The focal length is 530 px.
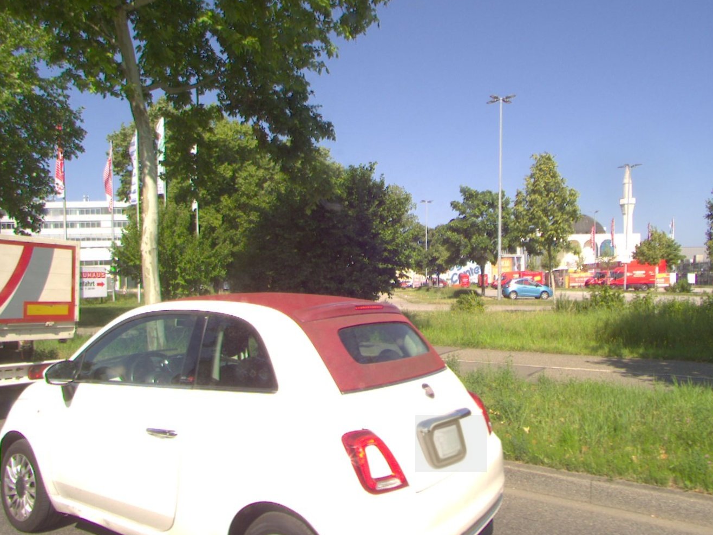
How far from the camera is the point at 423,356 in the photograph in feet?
9.80

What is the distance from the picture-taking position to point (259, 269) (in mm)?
18638

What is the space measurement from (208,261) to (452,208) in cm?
1998

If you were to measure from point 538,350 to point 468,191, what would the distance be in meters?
26.5

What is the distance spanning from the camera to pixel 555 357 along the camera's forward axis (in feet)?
36.4

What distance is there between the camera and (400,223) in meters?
18.1

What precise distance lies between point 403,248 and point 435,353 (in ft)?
45.0

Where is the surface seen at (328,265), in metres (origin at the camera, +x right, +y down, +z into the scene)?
(-0.86, -0.06, 16.52)

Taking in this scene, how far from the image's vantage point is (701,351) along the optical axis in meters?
10.5

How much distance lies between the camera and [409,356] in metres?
2.92

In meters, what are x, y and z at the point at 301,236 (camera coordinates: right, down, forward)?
(-1.63, -0.89, 15.99)

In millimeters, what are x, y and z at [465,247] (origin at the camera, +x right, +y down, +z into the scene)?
(7382, -1302, 35816)

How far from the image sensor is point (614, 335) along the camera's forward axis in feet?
39.7

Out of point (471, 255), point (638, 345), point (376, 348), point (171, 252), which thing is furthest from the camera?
point (471, 255)

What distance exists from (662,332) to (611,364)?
2.45m

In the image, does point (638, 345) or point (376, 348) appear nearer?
point (376, 348)

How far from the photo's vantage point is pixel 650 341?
37.7ft

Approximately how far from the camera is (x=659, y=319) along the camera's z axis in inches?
477

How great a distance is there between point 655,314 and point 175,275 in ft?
61.5

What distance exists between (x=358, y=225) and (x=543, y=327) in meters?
6.66

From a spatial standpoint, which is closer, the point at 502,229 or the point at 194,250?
the point at 194,250

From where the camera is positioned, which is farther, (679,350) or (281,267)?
(281,267)

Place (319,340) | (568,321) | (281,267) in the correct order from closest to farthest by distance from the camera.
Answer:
1. (319,340)
2. (568,321)
3. (281,267)
